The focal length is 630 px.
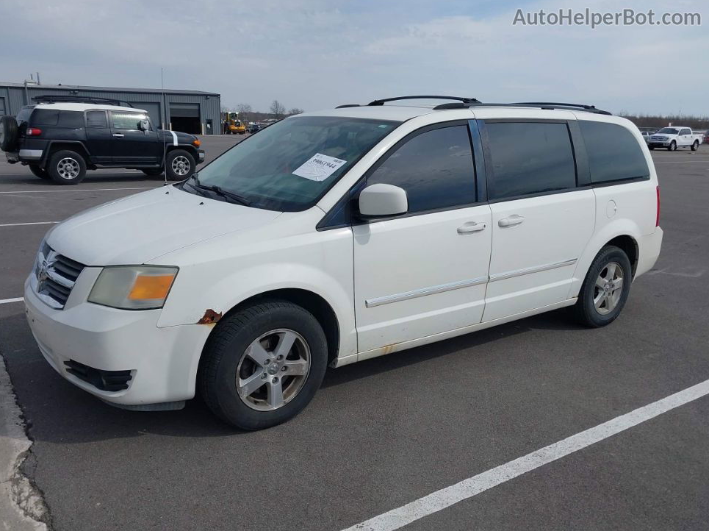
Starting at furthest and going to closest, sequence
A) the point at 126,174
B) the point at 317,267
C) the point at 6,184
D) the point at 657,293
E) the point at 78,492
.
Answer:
the point at 126,174 > the point at 6,184 > the point at 657,293 > the point at 317,267 > the point at 78,492

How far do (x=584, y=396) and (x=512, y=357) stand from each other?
28.5 inches

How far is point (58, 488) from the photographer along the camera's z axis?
296 cm

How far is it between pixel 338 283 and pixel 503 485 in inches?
54.0

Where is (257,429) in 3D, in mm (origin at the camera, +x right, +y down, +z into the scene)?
(-540, 911, 3501)

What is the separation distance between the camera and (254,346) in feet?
11.1

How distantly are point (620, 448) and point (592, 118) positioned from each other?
2850 mm

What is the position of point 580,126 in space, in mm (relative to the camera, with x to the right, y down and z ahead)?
(1830, -1120, 5067)

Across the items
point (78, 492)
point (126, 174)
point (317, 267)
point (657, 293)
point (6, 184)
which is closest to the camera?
point (78, 492)

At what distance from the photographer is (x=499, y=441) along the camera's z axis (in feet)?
11.5

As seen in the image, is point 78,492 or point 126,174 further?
point 126,174

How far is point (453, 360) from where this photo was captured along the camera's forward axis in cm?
465

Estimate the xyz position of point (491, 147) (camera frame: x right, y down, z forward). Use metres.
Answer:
(0.96, -0.83, 4.39)

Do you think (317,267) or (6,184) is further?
(6,184)

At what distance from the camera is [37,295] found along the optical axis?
11.6ft

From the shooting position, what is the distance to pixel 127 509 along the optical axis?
2829mm

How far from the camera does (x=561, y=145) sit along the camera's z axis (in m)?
4.89

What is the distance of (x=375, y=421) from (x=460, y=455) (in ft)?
1.88

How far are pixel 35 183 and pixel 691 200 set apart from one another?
49.9ft

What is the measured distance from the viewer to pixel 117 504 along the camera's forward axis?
9.38 ft

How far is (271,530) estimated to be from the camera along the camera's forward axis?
8.97 ft

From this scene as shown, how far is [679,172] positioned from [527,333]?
21.5 meters

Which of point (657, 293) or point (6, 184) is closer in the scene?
point (657, 293)
